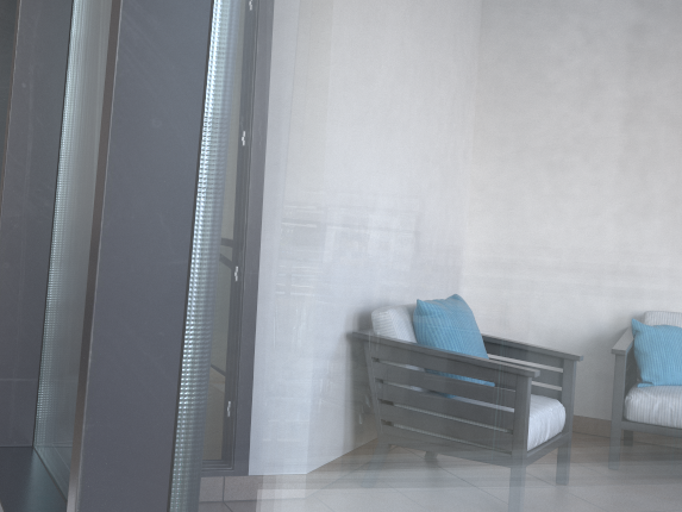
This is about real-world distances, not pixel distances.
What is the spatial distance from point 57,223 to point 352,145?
1.68 m

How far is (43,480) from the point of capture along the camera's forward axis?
2260 millimetres

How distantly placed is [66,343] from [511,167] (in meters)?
1.72

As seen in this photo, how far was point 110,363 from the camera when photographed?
4.53 feet

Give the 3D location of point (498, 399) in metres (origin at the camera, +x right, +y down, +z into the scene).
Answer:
(0.11, 0.10, 0.71)

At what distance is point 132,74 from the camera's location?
1.37 meters

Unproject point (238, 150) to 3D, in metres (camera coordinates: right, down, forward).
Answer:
(-0.12, -0.13, 1.26)

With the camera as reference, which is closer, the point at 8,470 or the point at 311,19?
the point at 311,19

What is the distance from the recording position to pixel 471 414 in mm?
741

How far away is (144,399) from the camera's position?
55.2 inches

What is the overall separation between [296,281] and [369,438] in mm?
227

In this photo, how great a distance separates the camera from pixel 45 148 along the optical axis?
8.28ft

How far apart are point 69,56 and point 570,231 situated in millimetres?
2091

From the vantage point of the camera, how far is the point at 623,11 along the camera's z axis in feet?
2.01

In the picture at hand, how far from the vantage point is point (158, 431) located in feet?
4.63

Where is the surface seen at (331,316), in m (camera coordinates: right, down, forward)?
(-0.01, 0.06, 0.98)

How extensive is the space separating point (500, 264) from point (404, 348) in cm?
15

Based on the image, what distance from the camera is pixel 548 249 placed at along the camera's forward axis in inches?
26.3

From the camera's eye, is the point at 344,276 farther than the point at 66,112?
No

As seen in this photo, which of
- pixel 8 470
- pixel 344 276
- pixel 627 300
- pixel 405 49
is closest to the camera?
pixel 627 300

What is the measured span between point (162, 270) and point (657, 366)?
0.93 m

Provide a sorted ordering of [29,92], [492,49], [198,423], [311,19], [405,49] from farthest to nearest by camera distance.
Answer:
[29,92] → [198,423] → [311,19] → [405,49] → [492,49]

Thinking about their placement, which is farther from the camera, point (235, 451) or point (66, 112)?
point (66, 112)
